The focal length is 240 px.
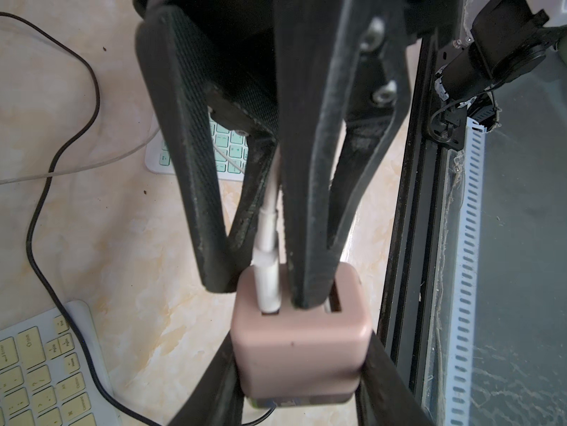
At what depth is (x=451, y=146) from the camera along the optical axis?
347 mm

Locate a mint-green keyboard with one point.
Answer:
(233, 147)

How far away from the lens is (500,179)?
0.36m

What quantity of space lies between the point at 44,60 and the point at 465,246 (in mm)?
561

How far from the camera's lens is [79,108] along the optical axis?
0.27 metres

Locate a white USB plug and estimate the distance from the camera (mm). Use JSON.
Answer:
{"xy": [266, 284], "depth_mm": 68}

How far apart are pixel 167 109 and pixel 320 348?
73 mm

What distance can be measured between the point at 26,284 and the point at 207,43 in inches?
11.28

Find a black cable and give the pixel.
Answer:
[61, 307]

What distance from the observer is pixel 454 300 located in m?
0.31

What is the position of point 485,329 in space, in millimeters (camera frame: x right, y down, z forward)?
(273, 147, 309)

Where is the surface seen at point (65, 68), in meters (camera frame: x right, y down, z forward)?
(-0.241, -0.150, 0.271)

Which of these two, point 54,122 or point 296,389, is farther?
point 54,122

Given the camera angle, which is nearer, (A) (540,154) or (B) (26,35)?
(B) (26,35)

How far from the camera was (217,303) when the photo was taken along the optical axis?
0.842ft

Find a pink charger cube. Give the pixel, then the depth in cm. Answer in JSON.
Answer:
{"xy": [299, 343], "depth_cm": 6.6}

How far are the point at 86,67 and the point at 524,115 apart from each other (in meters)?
0.68

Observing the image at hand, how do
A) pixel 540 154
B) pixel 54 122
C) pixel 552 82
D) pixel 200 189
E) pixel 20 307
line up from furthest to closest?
pixel 552 82, pixel 540 154, pixel 54 122, pixel 20 307, pixel 200 189

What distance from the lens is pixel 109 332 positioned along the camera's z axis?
23.4 cm

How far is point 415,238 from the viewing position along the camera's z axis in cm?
31.5

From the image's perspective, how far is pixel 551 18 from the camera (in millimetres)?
224
